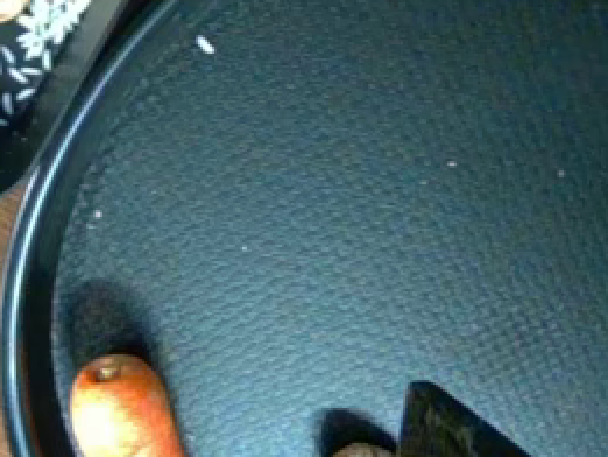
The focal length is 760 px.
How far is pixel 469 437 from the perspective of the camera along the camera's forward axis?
8.3cm

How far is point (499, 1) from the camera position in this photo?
0.782 ft

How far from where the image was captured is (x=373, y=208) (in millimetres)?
260

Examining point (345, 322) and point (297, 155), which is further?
point (345, 322)

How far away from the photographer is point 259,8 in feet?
0.742

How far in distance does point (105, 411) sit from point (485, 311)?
13.6 centimetres

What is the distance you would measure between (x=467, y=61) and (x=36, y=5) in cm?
13.5

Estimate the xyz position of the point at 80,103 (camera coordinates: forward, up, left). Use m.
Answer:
(0.217, 0.037, 0.067)

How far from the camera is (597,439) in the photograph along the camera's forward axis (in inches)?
12.44

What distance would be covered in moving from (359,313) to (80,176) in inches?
4.30

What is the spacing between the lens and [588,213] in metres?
0.275

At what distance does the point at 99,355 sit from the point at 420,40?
153 millimetres

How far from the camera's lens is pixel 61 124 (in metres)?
0.218

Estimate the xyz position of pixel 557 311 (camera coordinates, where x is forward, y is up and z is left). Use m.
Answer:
(0.289, -0.028, -0.088)

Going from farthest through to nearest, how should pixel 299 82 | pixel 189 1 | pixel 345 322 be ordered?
pixel 345 322 → pixel 299 82 → pixel 189 1

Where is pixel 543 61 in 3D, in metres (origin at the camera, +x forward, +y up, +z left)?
(0.249, 0.053, -0.074)

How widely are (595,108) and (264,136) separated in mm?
107

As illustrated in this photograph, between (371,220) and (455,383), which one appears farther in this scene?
(455,383)

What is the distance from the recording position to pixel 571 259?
0.281 metres

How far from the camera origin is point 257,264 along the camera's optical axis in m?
0.262

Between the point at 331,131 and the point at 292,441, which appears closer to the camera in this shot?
the point at 331,131

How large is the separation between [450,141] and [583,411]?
12.3 centimetres

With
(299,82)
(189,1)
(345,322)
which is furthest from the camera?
(345,322)
